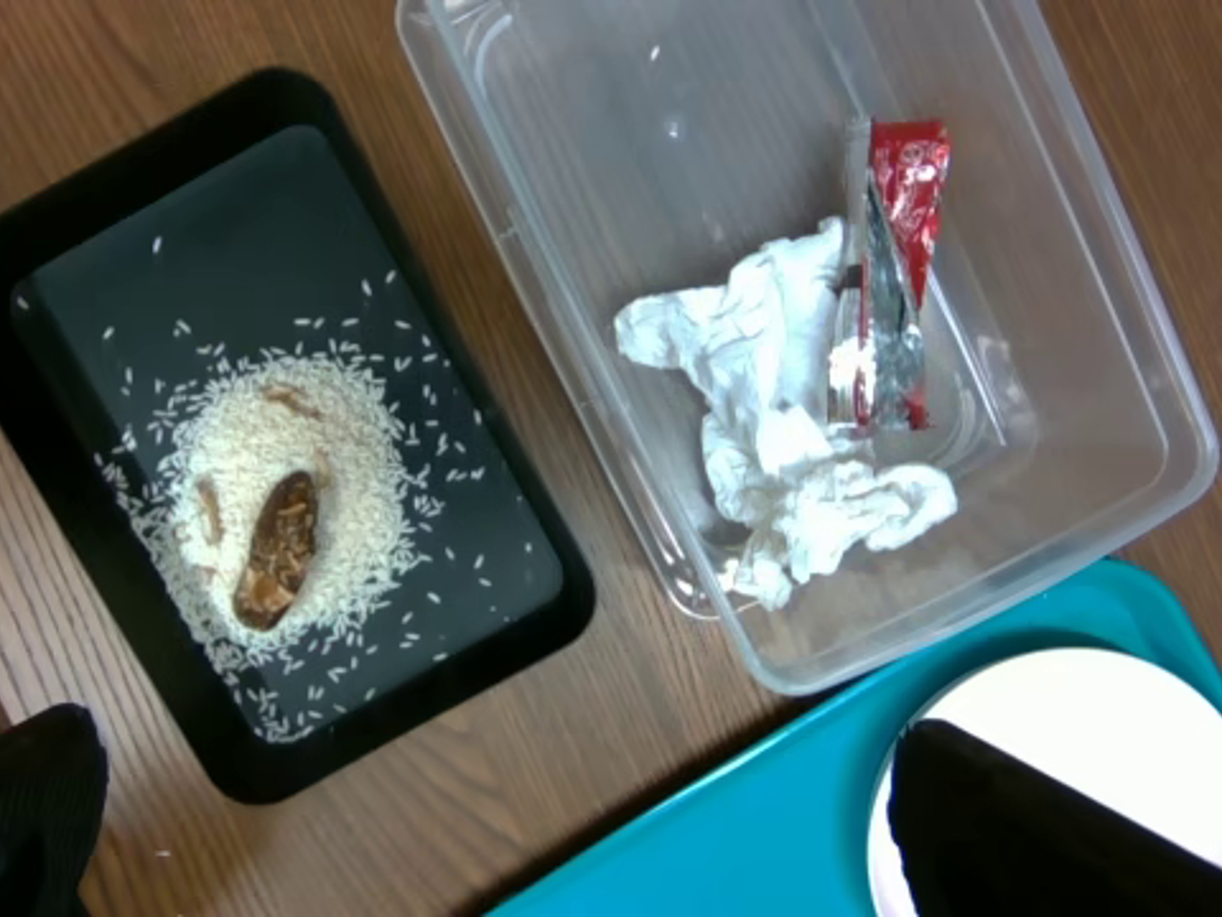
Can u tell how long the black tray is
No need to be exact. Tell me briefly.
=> The object referred to as the black tray is roughly 282 millimetres long.
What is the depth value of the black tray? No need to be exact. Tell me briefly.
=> The black tray has a depth from the camera of 369 millimetres.
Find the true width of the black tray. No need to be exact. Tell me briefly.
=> The true width of the black tray is 189 millimetres.
